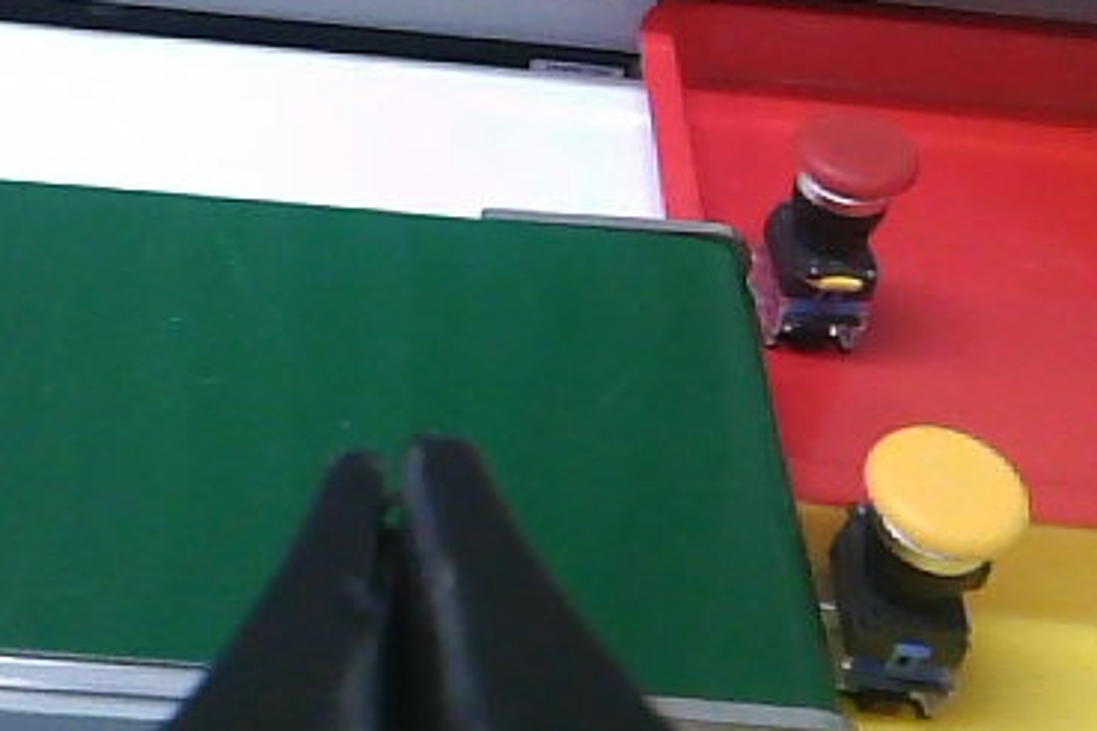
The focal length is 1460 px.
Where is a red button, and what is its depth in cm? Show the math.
Location: (854, 153)
Edge pixels: (798, 157), (917, 157)
Size in pixels = 917 - 798 = 119 px
Physical size ~ 3.6 cm
Distance = focal length * physical size / size in pixels = 1460 * 3.6 / 119 = 44.2 cm
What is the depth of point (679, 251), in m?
0.419
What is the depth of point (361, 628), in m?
0.085
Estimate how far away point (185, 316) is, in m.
0.385
